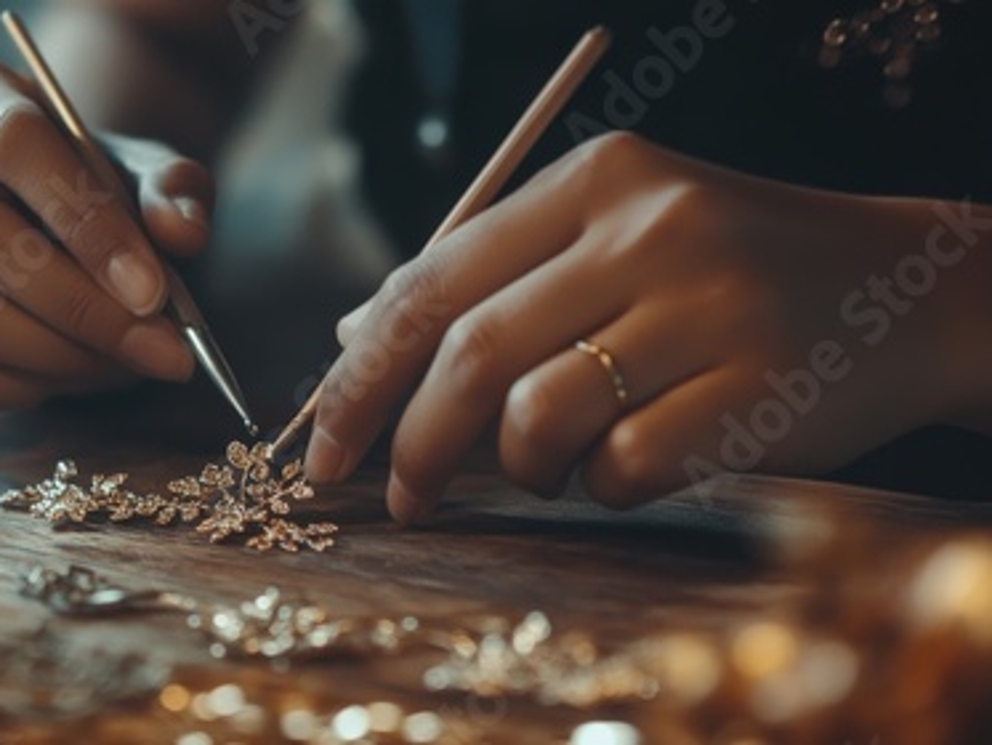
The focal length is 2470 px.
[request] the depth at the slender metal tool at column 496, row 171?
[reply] roughly 54.1 centimetres
